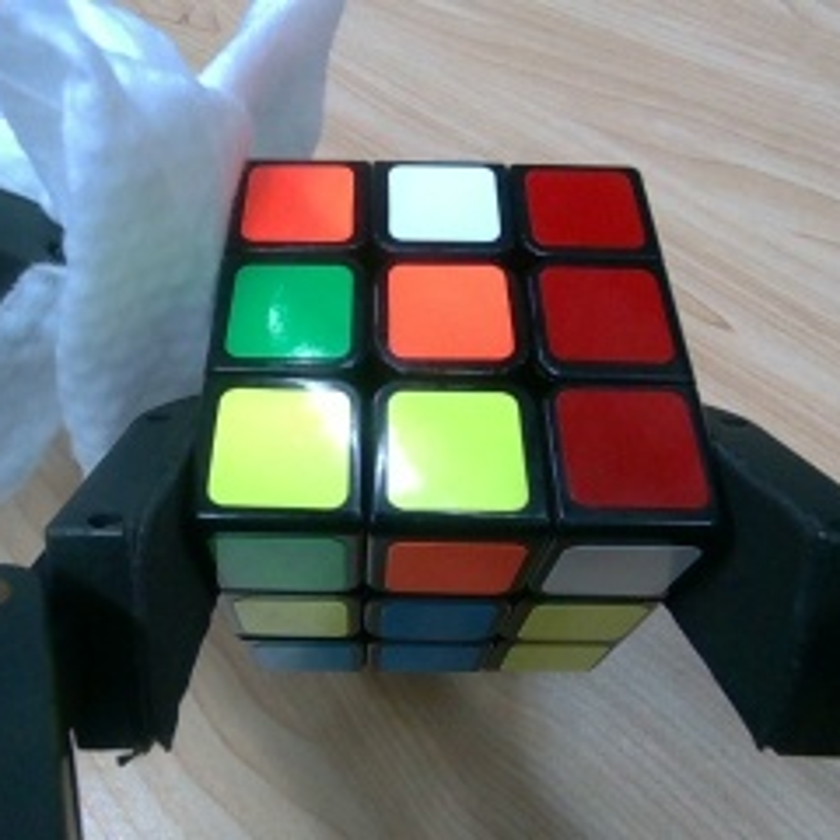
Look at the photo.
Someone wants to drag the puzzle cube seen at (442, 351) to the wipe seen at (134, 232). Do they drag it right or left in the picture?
Left.
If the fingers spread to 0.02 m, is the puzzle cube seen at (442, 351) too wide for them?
Yep.
